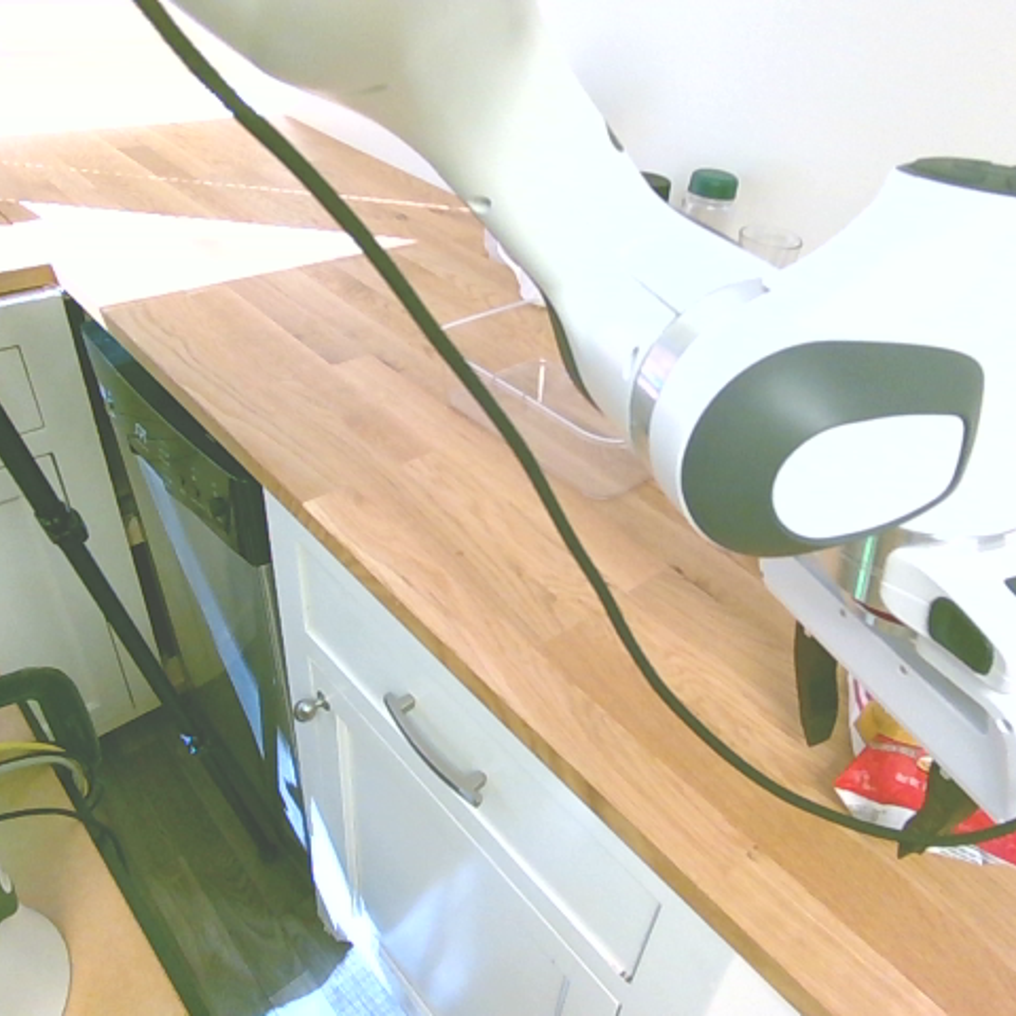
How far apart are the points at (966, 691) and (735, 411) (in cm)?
19.0
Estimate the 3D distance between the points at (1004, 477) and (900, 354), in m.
0.088
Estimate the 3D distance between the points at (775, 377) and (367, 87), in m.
0.146
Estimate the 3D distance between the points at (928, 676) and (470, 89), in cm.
31.2
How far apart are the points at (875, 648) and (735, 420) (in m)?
0.202
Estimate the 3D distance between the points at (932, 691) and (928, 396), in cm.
17.3
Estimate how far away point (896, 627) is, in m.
0.393
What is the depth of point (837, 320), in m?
0.269
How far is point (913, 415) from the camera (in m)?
0.263
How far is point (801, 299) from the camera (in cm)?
27.7
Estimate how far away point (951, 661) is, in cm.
34.4
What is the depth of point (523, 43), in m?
0.268
